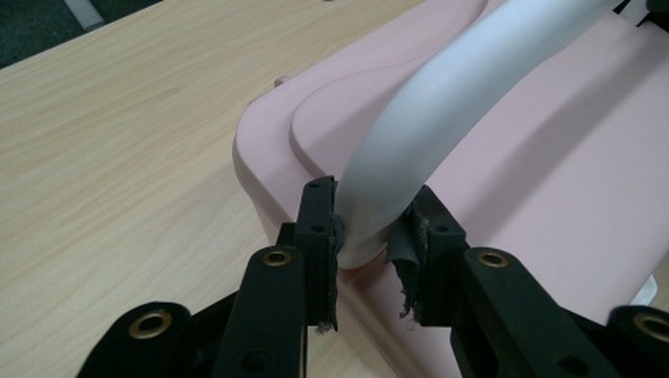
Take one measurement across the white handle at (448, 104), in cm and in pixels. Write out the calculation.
True size ≈ 1.8 cm
Edges: (415, 73), (472, 127)
Apparent size = √((472 - 415)² + (127 - 73)²) = 79 px
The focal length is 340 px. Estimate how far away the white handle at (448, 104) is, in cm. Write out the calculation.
Depth = focal length × true size / apparent size = 340 × 1.8 / 79 = 7.7 cm
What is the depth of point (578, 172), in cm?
16.9
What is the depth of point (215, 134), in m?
0.302
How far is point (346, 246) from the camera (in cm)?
9.9
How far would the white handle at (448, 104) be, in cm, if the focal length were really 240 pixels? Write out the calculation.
Depth = focal length × true size / apparent size = 240 × 1.8 / 79 = 5.5 cm
